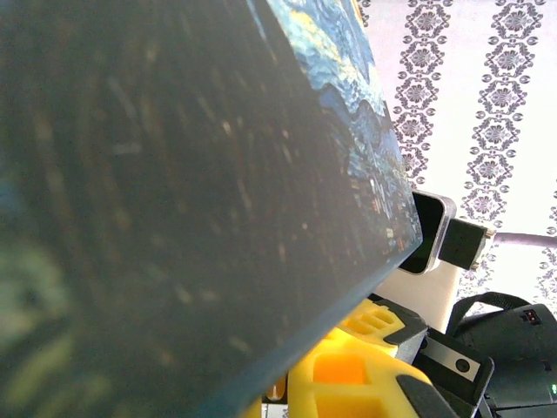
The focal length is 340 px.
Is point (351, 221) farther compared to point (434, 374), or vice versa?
point (434, 374)

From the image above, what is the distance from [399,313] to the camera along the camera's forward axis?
0.154 metres

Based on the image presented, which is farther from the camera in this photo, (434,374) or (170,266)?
(434,374)

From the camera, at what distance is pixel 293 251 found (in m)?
0.061

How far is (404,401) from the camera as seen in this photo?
55 mm

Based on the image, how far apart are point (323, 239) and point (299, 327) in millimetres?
18

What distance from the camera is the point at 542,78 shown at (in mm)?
546

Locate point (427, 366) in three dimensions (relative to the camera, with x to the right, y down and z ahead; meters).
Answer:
(0.076, 0.076, 0.167)

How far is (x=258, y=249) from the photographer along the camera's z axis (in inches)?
2.11

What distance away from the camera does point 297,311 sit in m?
0.060

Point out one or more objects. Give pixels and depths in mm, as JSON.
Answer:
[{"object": "tin", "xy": [199, 173], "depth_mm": 47}]

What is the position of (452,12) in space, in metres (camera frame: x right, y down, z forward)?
(0.302, -0.335, 0.570)

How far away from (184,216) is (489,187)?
0.657 meters

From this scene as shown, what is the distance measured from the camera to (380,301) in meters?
0.166

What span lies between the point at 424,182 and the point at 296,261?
60.6 cm

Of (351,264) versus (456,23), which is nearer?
(351,264)

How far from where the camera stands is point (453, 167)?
23.21 inches
